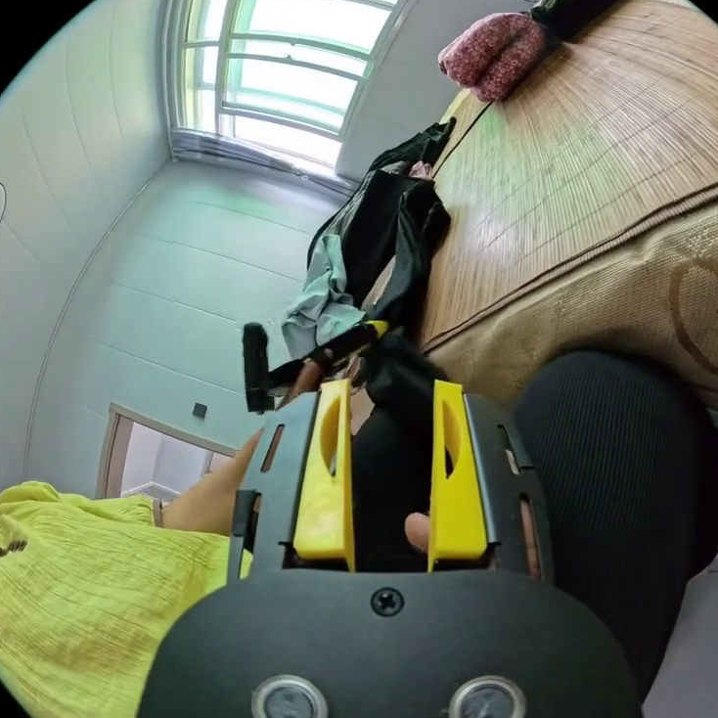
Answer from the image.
Q: I want the one farther from the camera, the surface at (x=213, y=226) or the surface at (x=537, y=279). Reply in plain English.
A: The surface at (x=213, y=226) is further.
Q: Which one's nearer, the surface at (x=374, y=218) or the surface at (x=294, y=609)? Reply in plain English.
A: Pretty sure it's the surface at (x=294, y=609).
Q: How far away does the surface at (x=280, y=281) sit from the point where this was shot? Report lengths in centimeters. Reply in plain English.
A: Estimated at 316.2 cm.
Q: please estimate depth for the surface at (x=518, y=226)
Report lengths in centimeters. Reply in plain English.
A: The depth is 33.9 cm.
Q: does the surface at (x=193, y=206) exceed 160 cm in distance from the camera
Write 1 for yes and 0 for no.
A: 1
Q: Please determine how far apart the surface at (x=213, y=226) and the surface at (x=294, y=609) are. Report lengths in centimeters. Reply in plain English.
A: 402.7 cm or so.
